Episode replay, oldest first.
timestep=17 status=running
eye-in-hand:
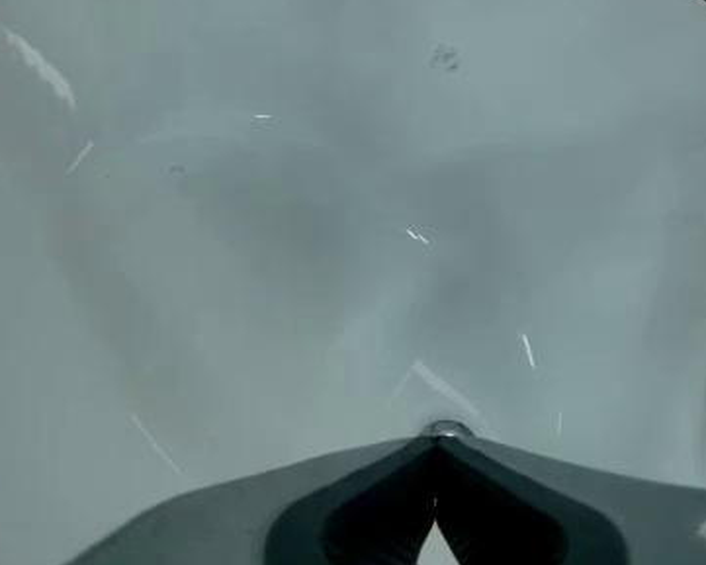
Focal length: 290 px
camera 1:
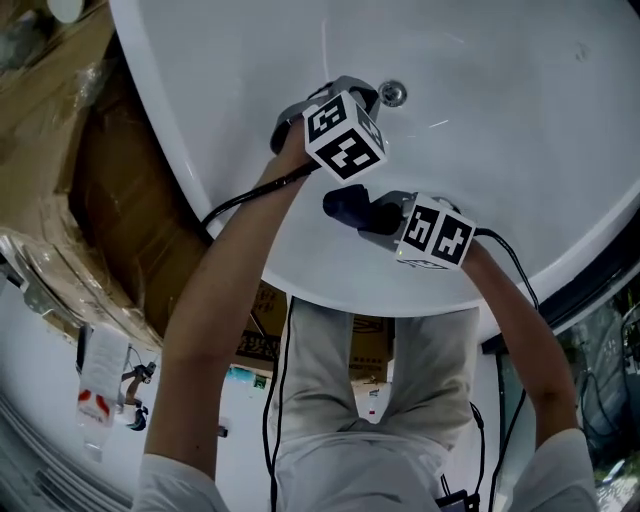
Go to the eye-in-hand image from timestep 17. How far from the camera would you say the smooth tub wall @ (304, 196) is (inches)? 15.4 inches
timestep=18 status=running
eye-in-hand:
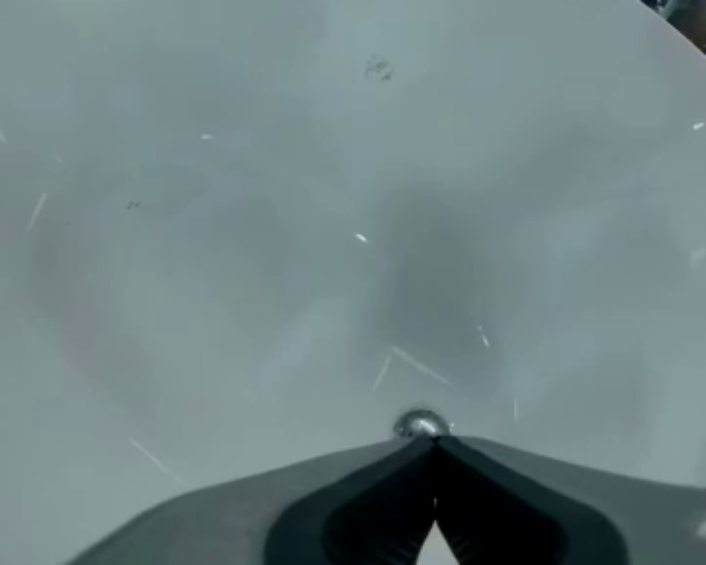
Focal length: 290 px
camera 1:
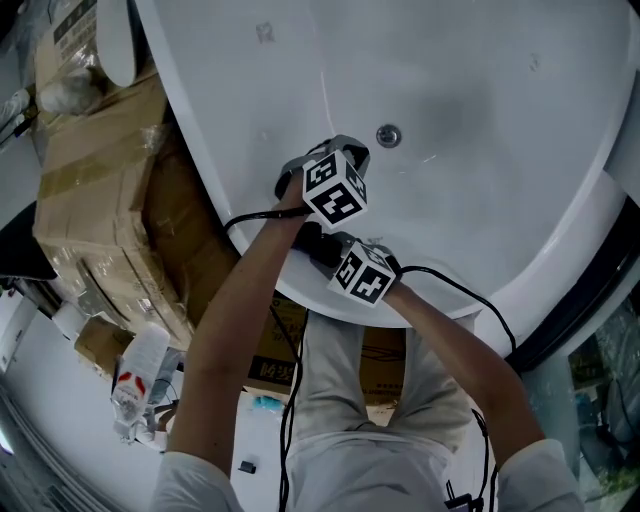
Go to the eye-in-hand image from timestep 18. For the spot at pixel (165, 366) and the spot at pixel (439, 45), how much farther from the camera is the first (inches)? 2.0 inches
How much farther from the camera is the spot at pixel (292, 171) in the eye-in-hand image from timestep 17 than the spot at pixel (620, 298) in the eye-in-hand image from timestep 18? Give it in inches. 6.7 inches
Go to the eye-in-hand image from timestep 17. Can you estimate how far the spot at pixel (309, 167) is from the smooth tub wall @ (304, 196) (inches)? 1.9 inches
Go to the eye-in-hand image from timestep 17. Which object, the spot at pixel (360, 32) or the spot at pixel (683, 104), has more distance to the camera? the spot at pixel (360, 32)
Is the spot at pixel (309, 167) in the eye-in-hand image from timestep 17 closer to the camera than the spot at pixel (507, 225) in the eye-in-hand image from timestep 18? no
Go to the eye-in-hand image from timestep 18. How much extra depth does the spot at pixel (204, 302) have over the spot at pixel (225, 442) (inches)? 2.7 inches
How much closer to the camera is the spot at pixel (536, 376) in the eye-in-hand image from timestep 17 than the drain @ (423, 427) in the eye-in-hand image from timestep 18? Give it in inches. 2.4 inches
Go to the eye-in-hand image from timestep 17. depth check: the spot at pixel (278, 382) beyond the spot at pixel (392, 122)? no
